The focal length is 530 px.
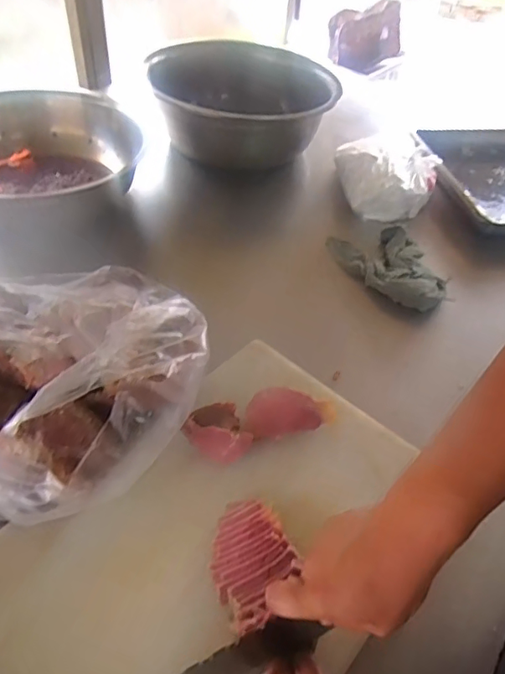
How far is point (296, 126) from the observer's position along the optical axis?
0.992 metres

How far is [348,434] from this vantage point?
604mm

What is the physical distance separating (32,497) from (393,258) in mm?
634

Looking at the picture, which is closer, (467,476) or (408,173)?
(467,476)

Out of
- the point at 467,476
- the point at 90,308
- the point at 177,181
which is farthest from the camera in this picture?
the point at 177,181

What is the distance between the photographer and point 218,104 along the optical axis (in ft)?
4.145

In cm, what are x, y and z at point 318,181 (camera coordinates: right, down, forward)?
(14.3, -33.5, 112.1)

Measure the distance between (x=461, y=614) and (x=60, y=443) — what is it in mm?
419

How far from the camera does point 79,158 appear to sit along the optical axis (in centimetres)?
106.7

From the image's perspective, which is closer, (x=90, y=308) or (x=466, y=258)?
(x=90, y=308)

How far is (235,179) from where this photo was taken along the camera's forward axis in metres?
1.131

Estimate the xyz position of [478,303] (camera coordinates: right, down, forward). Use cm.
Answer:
(36.1, -5.4, 82.3)

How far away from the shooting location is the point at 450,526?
0.355 meters

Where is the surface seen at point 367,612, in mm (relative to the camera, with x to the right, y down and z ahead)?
(80, 190, 366)

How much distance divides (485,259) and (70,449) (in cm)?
76.2

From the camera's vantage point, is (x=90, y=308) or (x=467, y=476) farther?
(x=90, y=308)

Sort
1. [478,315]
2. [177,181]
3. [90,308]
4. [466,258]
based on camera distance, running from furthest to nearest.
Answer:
[177,181] > [466,258] > [478,315] > [90,308]

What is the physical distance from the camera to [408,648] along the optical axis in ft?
1.587

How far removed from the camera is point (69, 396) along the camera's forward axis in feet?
1.581

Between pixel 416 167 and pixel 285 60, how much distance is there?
408 mm

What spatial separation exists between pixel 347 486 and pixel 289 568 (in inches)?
4.90

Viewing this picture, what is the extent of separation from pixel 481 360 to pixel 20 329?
636 mm

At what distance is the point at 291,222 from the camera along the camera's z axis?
45.91 inches
